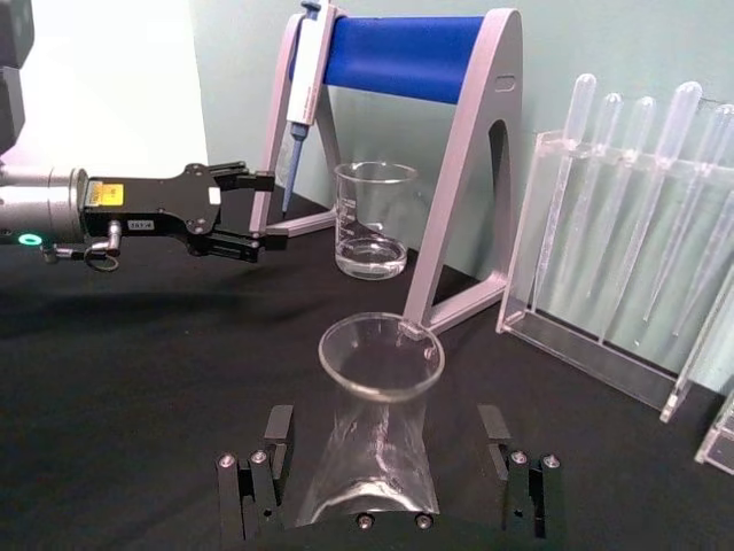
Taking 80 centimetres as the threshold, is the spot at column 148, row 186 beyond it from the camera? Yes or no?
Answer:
no
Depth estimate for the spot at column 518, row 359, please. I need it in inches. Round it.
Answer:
16 inches
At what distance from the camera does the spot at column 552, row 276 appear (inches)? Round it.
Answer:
18 inches
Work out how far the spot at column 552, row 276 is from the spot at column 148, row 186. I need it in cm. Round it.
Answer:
38 centimetres
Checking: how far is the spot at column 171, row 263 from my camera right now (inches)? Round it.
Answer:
21 inches
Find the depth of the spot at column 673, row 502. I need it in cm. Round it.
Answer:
28 centimetres
